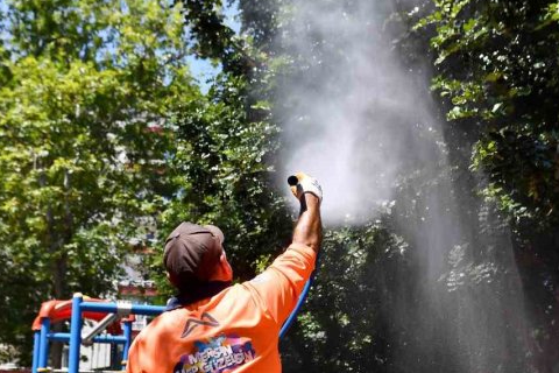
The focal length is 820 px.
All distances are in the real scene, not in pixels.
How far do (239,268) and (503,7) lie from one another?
26.1 ft

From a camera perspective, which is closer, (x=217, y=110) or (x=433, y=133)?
(x=433, y=133)

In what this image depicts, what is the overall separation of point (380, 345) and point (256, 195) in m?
8.54

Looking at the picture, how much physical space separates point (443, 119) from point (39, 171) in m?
10.9

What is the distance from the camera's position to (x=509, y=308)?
47.2ft

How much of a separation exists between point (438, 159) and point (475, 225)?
1.54 metres

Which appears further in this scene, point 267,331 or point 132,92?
point 132,92

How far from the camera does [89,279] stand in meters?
20.6

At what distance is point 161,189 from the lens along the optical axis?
2132 centimetres

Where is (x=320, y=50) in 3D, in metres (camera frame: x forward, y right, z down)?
(11.39, 0.57, -1.84)

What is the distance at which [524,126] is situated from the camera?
7.91 meters

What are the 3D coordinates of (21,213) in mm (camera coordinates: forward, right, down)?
(18869, -5811, 631)

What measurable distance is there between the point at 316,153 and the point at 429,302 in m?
5.30

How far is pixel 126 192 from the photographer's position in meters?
20.0

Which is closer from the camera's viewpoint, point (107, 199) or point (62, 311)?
point (62, 311)

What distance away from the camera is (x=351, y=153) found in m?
11.2

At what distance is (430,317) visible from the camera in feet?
53.1

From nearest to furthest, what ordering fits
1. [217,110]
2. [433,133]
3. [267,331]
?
[267,331], [433,133], [217,110]

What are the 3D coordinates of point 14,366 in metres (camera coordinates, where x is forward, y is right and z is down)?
(29.89, -9.59, 6.52)

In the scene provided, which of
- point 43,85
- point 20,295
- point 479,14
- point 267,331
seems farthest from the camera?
point 20,295

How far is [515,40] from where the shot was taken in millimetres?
7680

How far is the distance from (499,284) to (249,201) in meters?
4.10

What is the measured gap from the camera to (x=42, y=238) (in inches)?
766
